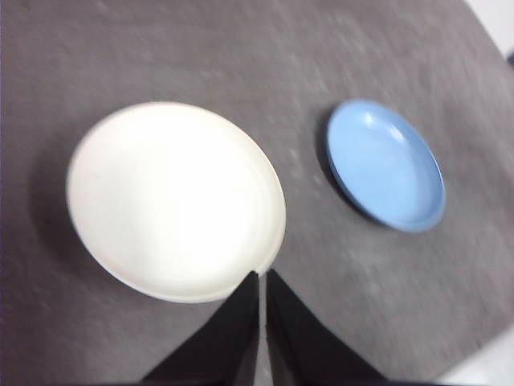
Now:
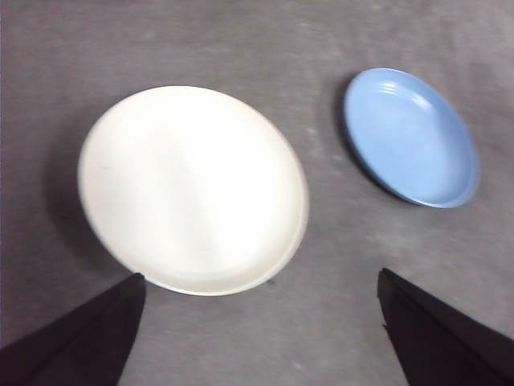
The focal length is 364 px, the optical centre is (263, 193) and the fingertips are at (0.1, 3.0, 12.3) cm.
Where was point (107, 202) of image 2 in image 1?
[92, 208]
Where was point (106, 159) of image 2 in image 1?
[95, 167]
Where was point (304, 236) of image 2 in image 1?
[280, 249]
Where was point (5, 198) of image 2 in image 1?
out of view
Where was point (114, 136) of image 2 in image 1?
[105, 146]
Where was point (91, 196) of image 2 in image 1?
[77, 202]
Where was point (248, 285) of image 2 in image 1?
[221, 294]
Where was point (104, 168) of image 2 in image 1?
[92, 176]
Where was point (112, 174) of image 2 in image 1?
[100, 182]
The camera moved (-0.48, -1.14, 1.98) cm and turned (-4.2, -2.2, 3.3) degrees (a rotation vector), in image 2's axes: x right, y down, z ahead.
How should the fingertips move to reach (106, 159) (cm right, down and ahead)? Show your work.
Match in image 1: (95, 167)
Lens distortion: small
Corrected for the turn = (95, 167) rotated by (4.2, 2.2, -3.3) degrees = (109, 150)
Shift in y = 150 − 159 = -9 px, too small to triangulate
Depth by eye ≈ 31.7 cm
Right of the camera = (x − centre x) × depth / focal length = (106 − 263) × 31.7 / 364 = -13.7 cm
Down from the camera = (y − centre y) × depth / focal length = (159 − 193) × 31.7 / 364 = -3.0 cm
From the fingertips = (right, down, depth) − fingertips = (-13.7, -3.0, 31.7) − (0.1, 3.0, 12.3) = (-13.8, -6.0, 19.4) cm
If I closed now, would that point be between the fingertips? no
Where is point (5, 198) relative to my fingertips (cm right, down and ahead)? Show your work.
Match in image 1: out of view, so can't triangulate
Depth by eye ≈ 28.6 cm
Right of the camera ≈ -20.1 cm
Down from the camera ≈ 0.4 cm
From the fingertips = (right, down, depth) − fingertips = (-20.1, 0.4, 28.6) − (0.1, 3.0, 12.3) = (-20.2, -2.6, 16.3) cm
If I closed now, would that point be between the fingertips? no
